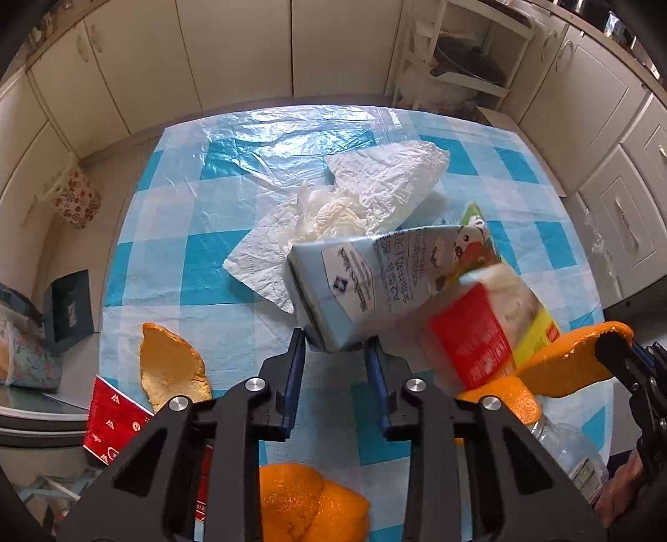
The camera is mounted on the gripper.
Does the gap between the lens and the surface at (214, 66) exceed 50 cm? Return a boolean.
True
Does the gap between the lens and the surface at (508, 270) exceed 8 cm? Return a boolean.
True
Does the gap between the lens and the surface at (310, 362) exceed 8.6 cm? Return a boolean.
True
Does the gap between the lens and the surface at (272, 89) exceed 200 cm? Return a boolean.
False
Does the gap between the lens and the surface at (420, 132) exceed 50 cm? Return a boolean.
False
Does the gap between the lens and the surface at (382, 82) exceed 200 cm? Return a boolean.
False
